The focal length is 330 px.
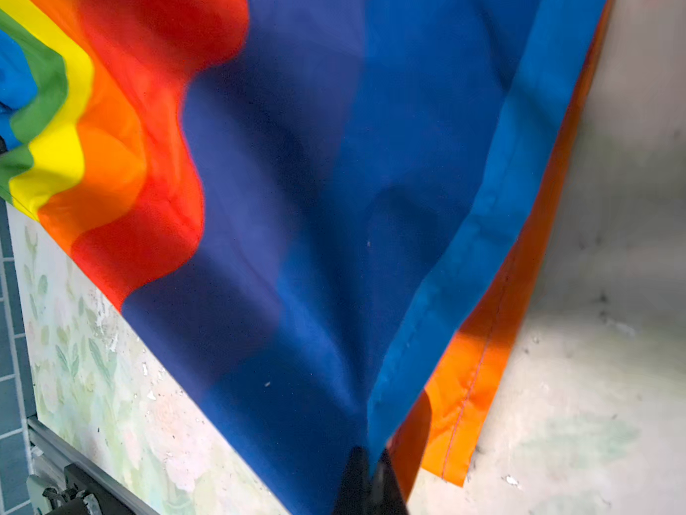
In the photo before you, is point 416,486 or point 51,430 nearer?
point 416,486

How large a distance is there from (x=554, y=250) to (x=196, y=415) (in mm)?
295

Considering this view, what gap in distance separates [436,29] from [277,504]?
28.1 centimetres

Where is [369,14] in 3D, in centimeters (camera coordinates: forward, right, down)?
(13.7, 1.1, -9.1)

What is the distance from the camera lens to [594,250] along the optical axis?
0.381ft

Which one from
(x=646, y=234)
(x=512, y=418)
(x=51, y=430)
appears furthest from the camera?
(x=51, y=430)

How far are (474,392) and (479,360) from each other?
0.015m

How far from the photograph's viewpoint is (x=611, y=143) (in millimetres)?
111

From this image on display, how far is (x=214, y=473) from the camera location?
0.281m

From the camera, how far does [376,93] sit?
5.49 inches

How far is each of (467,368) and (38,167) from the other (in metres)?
0.346

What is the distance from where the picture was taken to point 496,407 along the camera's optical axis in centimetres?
14.1

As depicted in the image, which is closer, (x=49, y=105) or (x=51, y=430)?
(x=49, y=105)

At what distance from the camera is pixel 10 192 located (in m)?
0.297

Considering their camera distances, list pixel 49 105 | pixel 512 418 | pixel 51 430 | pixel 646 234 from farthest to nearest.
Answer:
pixel 51 430
pixel 49 105
pixel 512 418
pixel 646 234

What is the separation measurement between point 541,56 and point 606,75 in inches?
0.88

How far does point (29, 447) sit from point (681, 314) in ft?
2.952

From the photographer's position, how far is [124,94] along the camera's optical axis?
0.749ft

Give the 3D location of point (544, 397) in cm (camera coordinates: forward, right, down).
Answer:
(12.9, 8.2, 5.3)

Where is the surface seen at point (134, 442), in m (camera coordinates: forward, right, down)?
(0.370, -0.223, 0.187)

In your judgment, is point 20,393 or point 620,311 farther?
point 20,393

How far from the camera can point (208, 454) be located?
0.931ft

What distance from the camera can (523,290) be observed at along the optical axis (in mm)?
130
